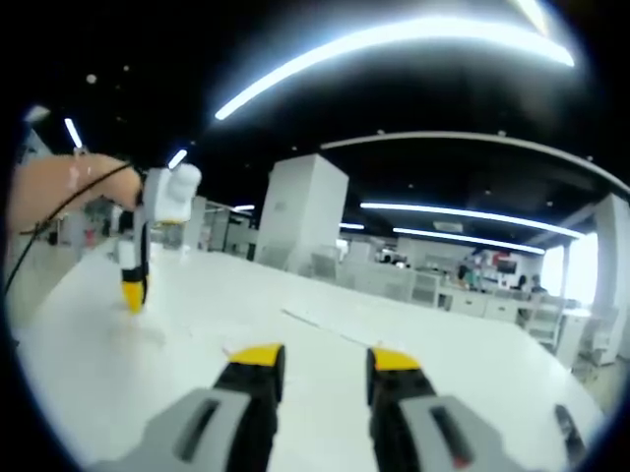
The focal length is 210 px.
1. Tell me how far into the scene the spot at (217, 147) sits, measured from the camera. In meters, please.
3.28 m
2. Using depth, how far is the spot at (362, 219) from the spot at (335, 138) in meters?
2.41 m
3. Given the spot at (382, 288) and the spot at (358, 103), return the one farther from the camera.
the spot at (358, 103)
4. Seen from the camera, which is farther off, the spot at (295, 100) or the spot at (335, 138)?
the spot at (335, 138)
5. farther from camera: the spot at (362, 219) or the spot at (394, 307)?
the spot at (362, 219)
